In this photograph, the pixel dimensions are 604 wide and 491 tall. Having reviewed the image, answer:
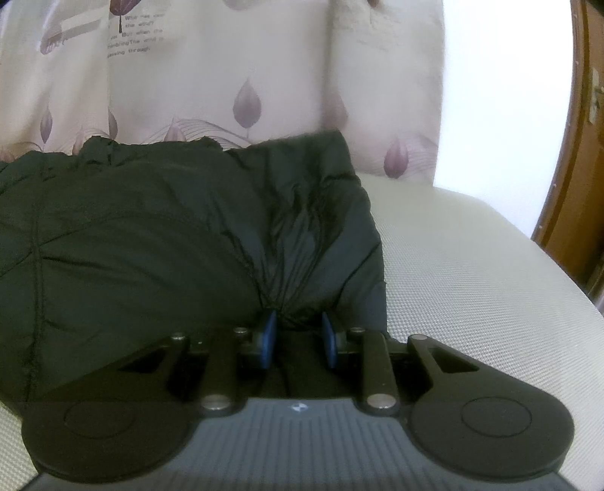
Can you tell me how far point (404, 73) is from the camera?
1.329ft

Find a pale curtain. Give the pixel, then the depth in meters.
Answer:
(226, 76), 0.418 meters

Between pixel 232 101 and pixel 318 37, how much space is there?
7.63 inches

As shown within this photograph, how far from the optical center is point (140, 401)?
0.161 feet

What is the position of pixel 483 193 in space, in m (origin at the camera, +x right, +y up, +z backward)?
(0.429, 0.136, -0.553)

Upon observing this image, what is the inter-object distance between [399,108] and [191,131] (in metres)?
0.388

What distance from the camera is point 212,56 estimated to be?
1.290ft

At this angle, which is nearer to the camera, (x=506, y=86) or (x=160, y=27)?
(x=160, y=27)

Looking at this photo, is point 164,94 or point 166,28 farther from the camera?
point 164,94

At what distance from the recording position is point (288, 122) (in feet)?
1.553

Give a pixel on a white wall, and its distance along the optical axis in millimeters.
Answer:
(501, 95), 433 millimeters

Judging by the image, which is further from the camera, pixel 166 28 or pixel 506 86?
pixel 506 86

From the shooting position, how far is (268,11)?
0.356m

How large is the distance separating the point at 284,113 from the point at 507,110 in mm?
502

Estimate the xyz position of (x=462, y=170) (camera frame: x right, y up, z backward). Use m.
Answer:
(0.354, 0.176, -0.526)

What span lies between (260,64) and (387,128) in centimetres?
25.5

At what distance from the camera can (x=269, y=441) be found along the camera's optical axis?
45 mm

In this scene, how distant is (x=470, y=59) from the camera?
399 millimetres

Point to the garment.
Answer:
[150, 226]

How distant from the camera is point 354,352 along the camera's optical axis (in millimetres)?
86
